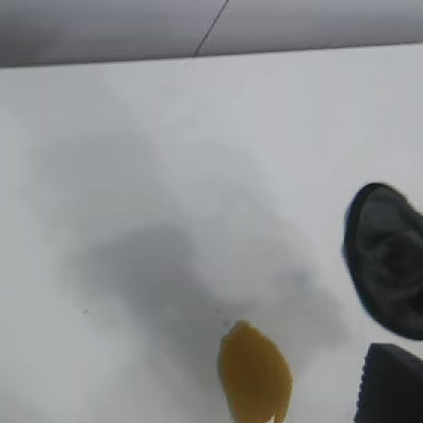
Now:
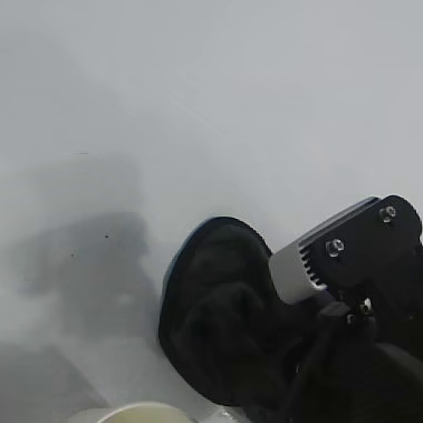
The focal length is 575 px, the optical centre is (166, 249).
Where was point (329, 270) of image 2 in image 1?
moved
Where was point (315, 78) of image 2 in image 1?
[245, 137]
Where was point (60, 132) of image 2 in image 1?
[24, 223]
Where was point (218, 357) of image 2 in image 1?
moved
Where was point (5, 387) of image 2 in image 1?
out of view
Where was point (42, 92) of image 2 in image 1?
[1, 190]
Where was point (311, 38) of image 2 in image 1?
[234, 104]
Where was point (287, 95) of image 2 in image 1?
[224, 155]
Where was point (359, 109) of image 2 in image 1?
[292, 156]
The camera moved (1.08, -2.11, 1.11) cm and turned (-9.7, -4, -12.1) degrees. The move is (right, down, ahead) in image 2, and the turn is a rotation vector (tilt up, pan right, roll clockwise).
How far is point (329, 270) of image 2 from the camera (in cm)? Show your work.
Same point in image 1: it moved, so can't triangulate
Depth: about 22.0 cm
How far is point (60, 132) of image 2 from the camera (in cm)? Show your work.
Same point in image 1: (24, 223)
Lens distortion: small
With the camera's turn undone = (24, 223) rotated by (9.7, 4, 12.1) degrees = (82, 100)
Parallax in y = 100 - 132 = -32 px
Pixels from centre = 100 - 249 = -149 px
Depth = (focal length * move down - pixels from centre * move ahead) / parallax = (575 * (-2.11) - (-149) * 1.11) / (-32) = (-1213.25 - (-165.39)) / (-32) = -1047.86 / (-32) = 32.7 cm
